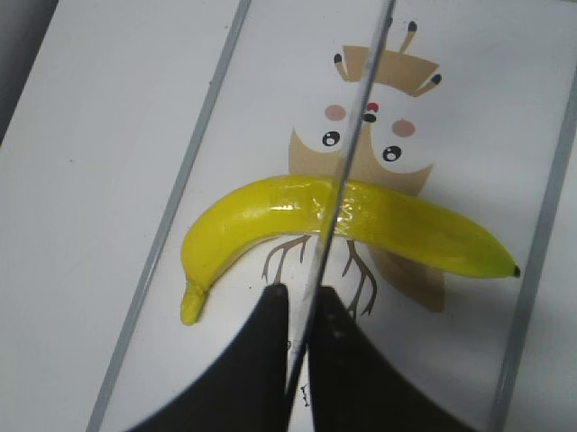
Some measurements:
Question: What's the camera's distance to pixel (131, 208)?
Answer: Depth: 29.4 centimeters.

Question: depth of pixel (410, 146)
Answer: Somewhere near 25.8 centimeters.

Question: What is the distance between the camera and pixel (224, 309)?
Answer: Depth: 26.9 centimeters.

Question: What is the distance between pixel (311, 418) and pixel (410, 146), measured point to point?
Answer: It's about 16.5 centimeters.

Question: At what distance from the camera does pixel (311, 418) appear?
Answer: About 25.2 centimeters from the camera.

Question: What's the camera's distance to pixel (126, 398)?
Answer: Approximately 27.6 centimeters.

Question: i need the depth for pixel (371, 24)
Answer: It's about 27.2 centimeters away.

